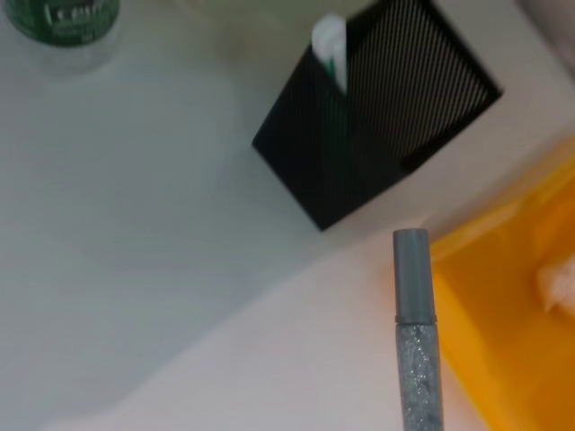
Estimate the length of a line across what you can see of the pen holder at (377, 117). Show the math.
Physical size ≈ 12.8 cm
Edge pixels: (272, 169), (452, 28)
Apparent size = √((452 - 272)² + (169 - 28)²) = 229 px
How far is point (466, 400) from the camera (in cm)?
33.8
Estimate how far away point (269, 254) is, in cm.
32.2
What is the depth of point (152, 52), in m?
0.329
